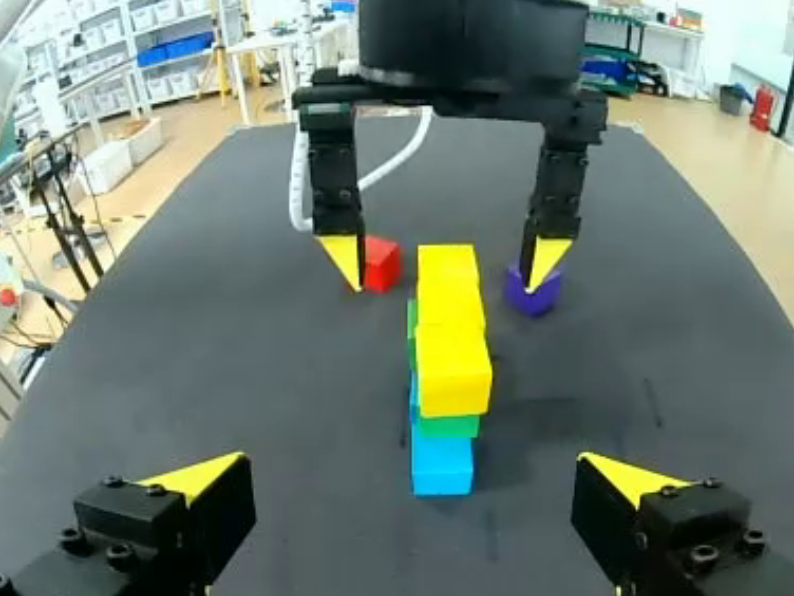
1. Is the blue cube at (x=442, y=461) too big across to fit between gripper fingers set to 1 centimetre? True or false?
True.
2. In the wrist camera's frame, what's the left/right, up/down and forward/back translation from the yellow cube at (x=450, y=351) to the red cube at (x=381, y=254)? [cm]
Left by 4.7 centimetres, then up by 5.9 centimetres, then forward by 15.4 centimetres.
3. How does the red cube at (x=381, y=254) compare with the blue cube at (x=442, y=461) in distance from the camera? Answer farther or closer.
Farther.
